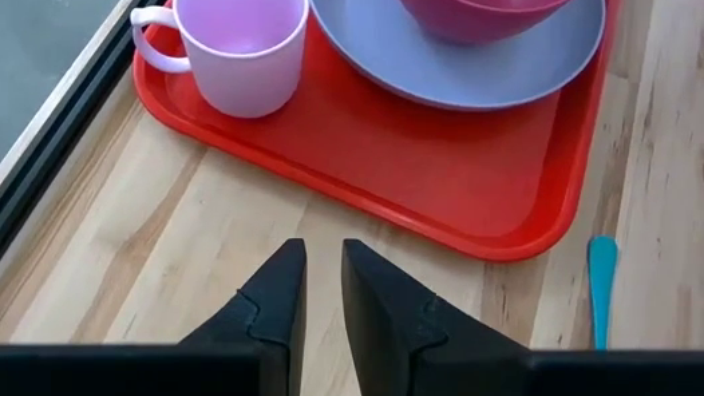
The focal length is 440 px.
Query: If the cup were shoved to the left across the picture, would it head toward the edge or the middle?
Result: the edge
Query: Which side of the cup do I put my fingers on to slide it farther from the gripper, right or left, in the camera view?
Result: right
